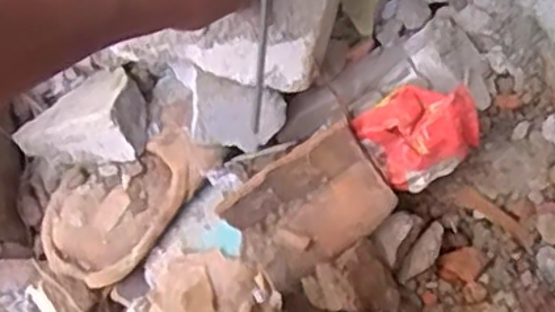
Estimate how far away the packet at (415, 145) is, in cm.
60.4
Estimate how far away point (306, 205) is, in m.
0.586
